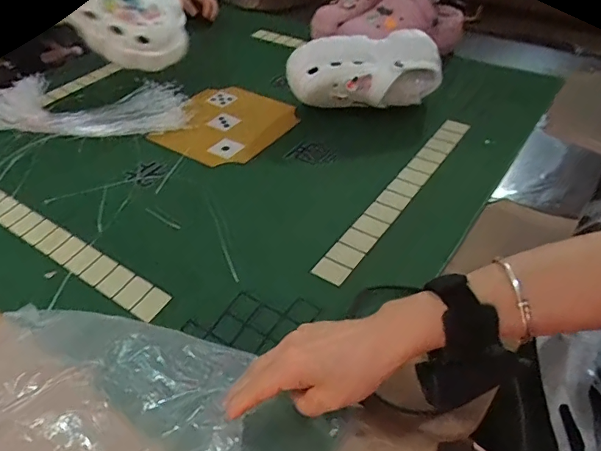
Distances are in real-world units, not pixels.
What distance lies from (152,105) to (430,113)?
50.0 centimetres

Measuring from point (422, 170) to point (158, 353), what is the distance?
45.5 centimetres

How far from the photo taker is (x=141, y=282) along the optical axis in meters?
0.562

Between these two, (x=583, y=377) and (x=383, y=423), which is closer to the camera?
(x=383, y=423)

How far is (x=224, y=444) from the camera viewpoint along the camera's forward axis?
0.366m

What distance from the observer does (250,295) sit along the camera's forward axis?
20.80 inches

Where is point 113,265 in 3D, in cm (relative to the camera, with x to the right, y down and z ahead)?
(-23.2, 4.9, 58.2)

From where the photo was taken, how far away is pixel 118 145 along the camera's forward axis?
0.748m

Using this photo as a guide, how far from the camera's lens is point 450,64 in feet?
3.344

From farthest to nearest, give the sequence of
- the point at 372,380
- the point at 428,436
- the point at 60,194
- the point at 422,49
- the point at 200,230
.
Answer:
the point at 422,49, the point at 60,194, the point at 200,230, the point at 428,436, the point at 372,380

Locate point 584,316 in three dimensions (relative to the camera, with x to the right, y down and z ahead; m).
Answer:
(0.194, 0.062, 0.321)

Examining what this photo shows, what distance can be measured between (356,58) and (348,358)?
55.7cm

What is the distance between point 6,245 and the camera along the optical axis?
2.048 ft

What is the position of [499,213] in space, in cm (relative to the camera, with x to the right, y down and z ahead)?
(29.1, -1.7, 68.7)

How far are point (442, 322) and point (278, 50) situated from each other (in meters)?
0.928

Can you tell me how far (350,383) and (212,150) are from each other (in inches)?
20.77

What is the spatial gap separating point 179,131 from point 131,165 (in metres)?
0.113

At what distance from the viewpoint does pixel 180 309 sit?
0.533 metres

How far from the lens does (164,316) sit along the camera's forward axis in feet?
1.753

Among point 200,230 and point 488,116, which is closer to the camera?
point 200,230

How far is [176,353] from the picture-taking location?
1.405 feet

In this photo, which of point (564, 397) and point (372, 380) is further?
point (564, 397)

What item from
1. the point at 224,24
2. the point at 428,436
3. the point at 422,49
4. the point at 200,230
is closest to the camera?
the point at 428,436
